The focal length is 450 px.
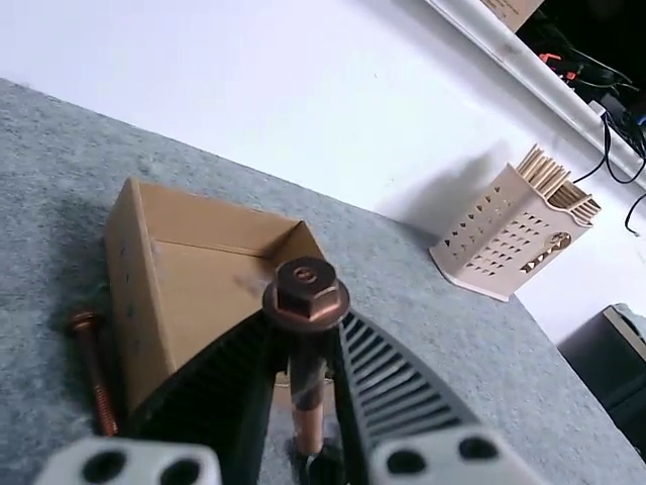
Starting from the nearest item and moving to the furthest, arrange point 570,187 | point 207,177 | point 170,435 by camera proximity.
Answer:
point 170,435, point 207,177, point 570,187

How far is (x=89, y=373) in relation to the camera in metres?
0.242

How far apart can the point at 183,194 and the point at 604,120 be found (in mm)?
596

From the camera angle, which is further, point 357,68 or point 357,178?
point 357,178

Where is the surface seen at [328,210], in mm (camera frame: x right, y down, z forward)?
(6, -40, 574)

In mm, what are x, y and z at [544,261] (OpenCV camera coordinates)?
(318, 27, 659)

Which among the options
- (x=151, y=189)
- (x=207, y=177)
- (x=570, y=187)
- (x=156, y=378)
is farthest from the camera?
(x=570, y=187)

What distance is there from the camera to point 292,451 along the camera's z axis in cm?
28.4

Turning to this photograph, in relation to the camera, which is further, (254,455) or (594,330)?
(594,330)

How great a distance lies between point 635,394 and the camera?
1.169 meters

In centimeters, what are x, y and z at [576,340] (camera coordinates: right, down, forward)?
(70.5, 27.1, 127.7)

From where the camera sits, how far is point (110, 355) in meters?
0.260

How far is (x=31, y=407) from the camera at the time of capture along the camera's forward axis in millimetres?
218

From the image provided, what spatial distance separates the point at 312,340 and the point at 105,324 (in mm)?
202

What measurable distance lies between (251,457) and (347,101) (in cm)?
47.1

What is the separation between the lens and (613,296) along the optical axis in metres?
1.103

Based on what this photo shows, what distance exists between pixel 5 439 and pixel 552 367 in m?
0.626

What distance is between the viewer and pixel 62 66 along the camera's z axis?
0.398 m

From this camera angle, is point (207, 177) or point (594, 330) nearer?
point (207, 177)

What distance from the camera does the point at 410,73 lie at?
0.514 m

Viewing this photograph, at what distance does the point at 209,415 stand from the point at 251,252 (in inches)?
12.64

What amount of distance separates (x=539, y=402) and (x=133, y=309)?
46.8cm

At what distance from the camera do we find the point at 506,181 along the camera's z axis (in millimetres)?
598
